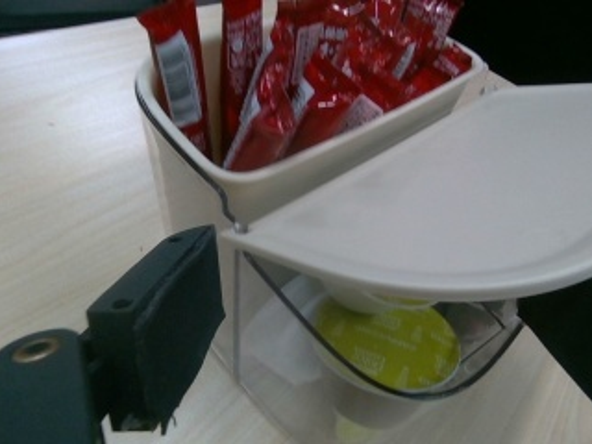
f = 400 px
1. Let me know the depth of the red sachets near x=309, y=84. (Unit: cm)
The red sachets near x=309, y=84 sits about 13.8 centimeters away.
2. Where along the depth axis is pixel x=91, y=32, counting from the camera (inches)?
16.1 inches.
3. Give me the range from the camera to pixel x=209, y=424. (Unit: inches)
7.8 inches from the camera.
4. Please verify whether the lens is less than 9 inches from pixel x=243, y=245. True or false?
True
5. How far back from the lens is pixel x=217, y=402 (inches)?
About 8.1 inches.
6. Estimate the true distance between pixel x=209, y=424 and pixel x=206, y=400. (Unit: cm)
My estimate is 1.2 centimeters.
